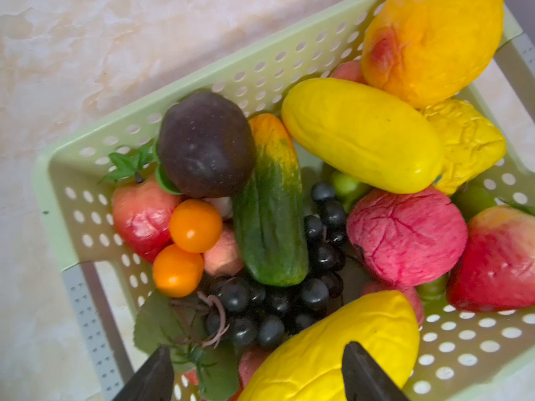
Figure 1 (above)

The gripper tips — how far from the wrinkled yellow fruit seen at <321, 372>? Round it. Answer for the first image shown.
6 cm

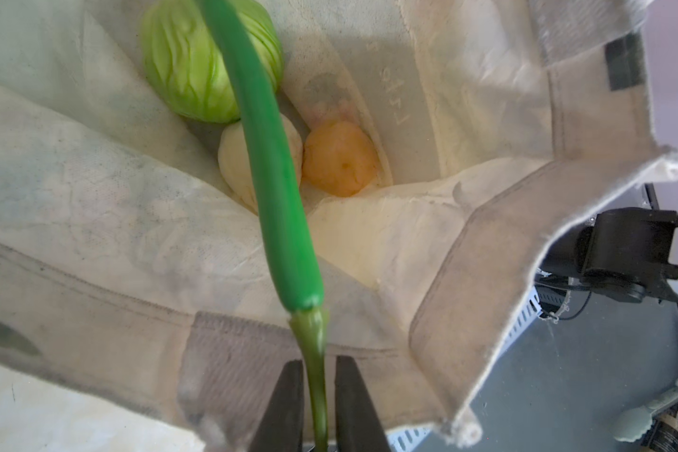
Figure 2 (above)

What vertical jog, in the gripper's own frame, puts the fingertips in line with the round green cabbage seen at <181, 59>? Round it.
up by 7 cm

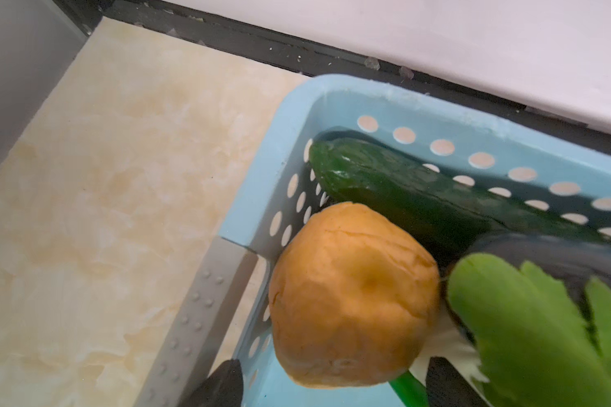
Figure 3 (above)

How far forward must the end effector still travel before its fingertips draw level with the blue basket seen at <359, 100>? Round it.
5 cm

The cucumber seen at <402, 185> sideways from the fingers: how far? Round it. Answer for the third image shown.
right by 3 cm

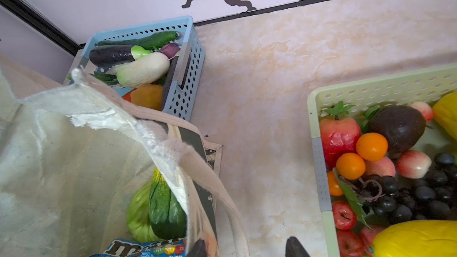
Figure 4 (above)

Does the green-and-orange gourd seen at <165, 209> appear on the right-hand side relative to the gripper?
no

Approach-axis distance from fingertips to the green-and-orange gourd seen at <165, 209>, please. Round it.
12 cm

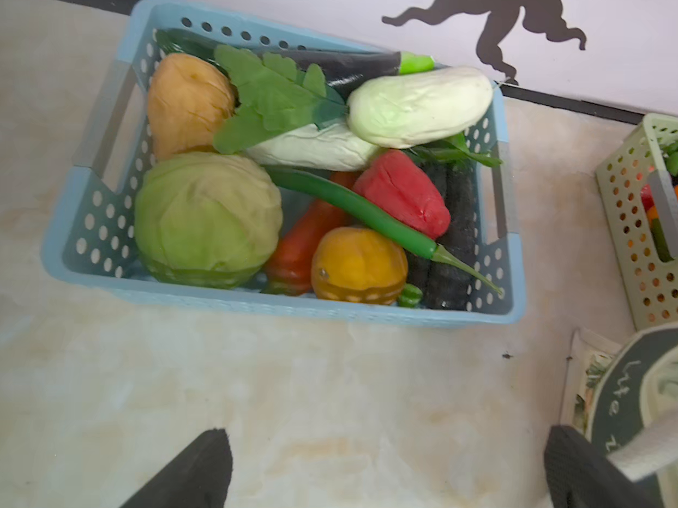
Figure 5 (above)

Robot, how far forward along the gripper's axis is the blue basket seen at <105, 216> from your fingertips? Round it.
16 cm

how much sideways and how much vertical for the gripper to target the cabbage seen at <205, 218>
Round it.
left by 11 cm; up by 0 cm

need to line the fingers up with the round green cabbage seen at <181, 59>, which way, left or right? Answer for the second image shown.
left

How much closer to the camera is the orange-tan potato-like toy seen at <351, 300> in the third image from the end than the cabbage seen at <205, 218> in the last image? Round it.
14 cm

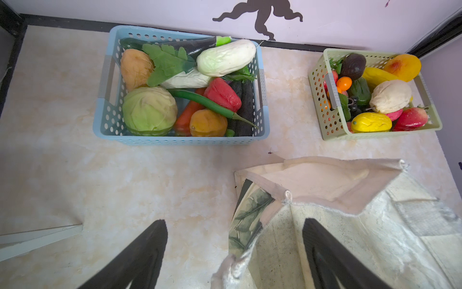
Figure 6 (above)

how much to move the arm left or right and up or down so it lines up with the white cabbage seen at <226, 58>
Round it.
left by 1 cm; up by 8 cm

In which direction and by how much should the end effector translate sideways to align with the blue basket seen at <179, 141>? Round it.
left by 10 cm

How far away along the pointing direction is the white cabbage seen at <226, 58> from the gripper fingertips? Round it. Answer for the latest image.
27 cm

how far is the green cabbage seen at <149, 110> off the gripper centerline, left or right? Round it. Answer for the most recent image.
left by 14 cm

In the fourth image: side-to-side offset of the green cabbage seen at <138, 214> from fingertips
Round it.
left by 15 cm

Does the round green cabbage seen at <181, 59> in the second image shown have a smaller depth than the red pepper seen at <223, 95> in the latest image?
yes

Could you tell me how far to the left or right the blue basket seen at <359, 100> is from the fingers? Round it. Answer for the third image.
right by 1 cm

